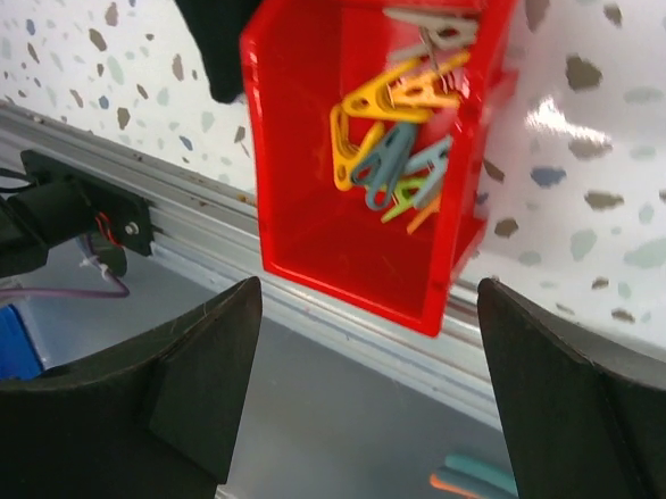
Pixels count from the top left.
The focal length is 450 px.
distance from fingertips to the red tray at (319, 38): 7 in
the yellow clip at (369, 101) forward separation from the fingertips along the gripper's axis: 6 in
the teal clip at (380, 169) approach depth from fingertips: 5 in
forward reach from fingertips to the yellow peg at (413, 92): 6 in
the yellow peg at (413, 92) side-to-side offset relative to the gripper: right by 1 in
